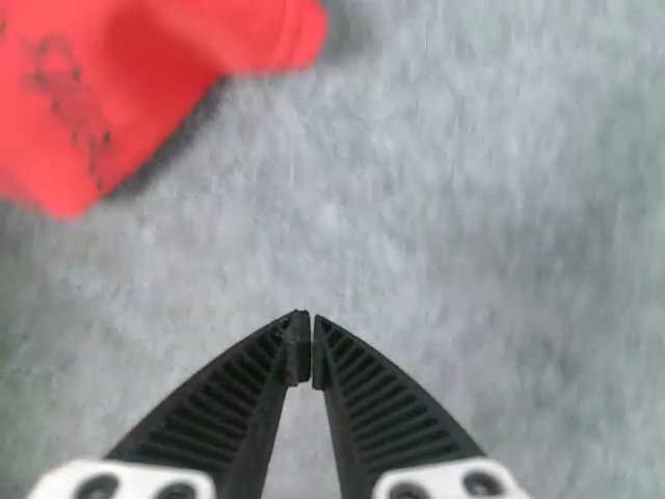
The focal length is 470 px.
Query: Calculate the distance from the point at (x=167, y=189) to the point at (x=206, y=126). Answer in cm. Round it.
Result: roughly 3 centimetres
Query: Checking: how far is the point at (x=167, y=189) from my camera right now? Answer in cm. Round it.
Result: The point at (x=167, y=189) sits about 20 centimetres away.
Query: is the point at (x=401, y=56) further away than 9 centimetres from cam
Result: Yep.
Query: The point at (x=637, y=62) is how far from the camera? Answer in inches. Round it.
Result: Approximately 8 inches.
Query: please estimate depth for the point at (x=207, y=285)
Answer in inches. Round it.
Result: About 9 inches from the camera.
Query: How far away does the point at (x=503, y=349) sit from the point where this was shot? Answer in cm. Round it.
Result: Roughly 24 centimetres from the viewpoint.
